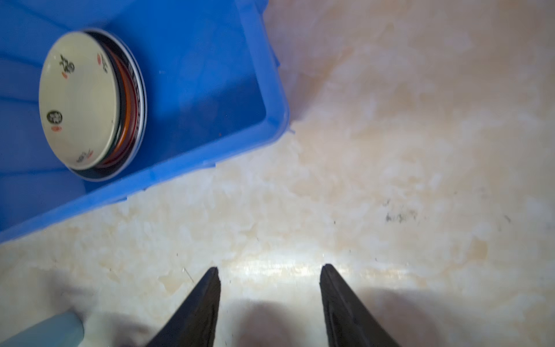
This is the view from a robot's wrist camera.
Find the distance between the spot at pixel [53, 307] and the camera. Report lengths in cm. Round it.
36 centimetres from the camera.

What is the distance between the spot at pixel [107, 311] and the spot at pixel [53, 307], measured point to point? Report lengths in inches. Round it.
I get 6 inches.

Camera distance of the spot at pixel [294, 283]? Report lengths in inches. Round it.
9 inches.

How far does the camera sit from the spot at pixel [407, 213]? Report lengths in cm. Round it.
The spot at pixel [407, 213] sits about 18 centimetres away.

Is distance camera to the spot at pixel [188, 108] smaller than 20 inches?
Yep

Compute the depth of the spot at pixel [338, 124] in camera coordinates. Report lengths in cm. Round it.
It's about 20 centimetres away.

